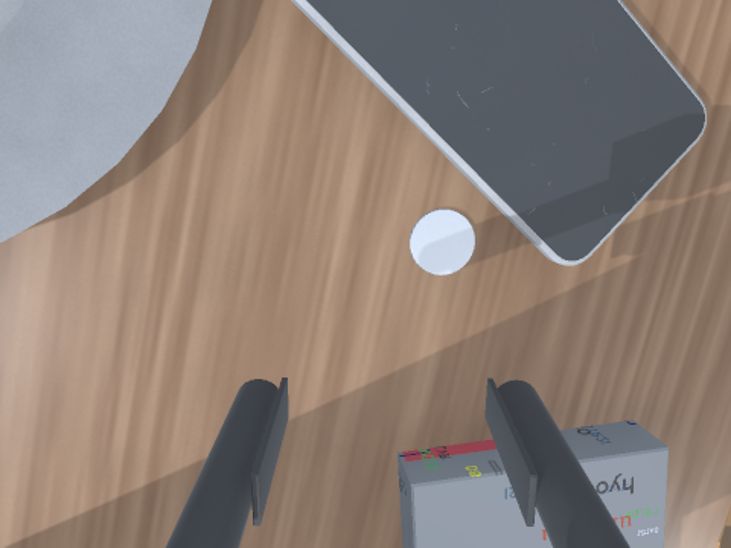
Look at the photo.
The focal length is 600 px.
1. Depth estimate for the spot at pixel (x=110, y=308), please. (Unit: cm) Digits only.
19.8
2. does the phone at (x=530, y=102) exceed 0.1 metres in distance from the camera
yes
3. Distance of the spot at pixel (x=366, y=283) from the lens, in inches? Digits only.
8.2
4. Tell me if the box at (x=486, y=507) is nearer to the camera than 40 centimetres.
yes
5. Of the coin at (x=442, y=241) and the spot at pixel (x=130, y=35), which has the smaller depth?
spot at pixel (x=130, y=35)
